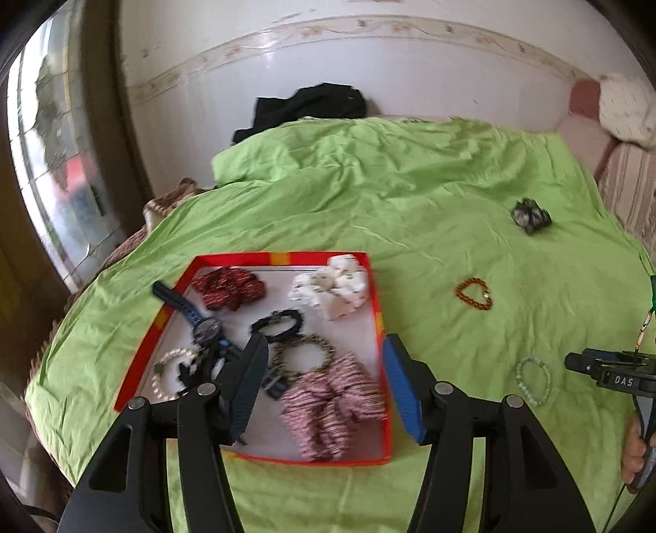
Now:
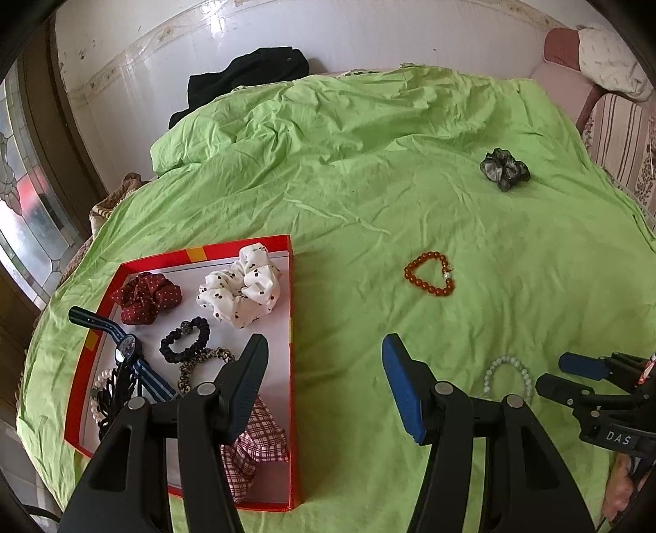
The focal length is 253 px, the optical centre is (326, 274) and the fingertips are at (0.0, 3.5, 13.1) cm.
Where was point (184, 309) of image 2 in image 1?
[268, 302]
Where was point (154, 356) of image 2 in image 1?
[238, 338]
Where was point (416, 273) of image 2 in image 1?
[464, 292]
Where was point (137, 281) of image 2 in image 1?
[221, 271]
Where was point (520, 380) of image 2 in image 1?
[542, 373]
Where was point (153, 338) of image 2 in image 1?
[235, 323]
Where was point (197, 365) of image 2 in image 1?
[287, 348]
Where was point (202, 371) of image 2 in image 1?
[294, 354]
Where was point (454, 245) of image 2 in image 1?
[491, 274]
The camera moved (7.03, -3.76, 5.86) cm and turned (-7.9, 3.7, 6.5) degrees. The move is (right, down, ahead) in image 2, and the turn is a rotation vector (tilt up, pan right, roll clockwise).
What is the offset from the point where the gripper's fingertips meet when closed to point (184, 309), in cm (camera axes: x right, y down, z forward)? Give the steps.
Same point in image 1: (268, 302)
Lens distortion: too large to triangulate
Depth by eye ≈ 25.0 cm
Right of the camera ≈ -15.9 cm
Down from the camera ≈ 3.9 cm
From the fingertips = (right, down, depth) − fingertips = (-15.9, 3.9, 25.0) − (0.0, 3.5, 13.1) = (-15.9, 0.4, 11.9) cm
Would the fingertips close on that exact spot? no
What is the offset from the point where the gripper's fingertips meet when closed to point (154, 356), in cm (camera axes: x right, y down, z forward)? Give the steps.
Same point in image 1: (238, 338)
Lens distortion: too large to triangulate
Depth by eye ≈ 21.0 cm
Right of the camera ≈ -18.0 cm
Down from the camera ≈ 8.6 cm
From the fingertips = (right, down, depth) − fingertips = (-18.0, 8.6, 21.0) − (0.0, 3.5, 13.1) = (-18.0, 5.1, 7.9) cm
Would the fingertips close on that exact spot? no
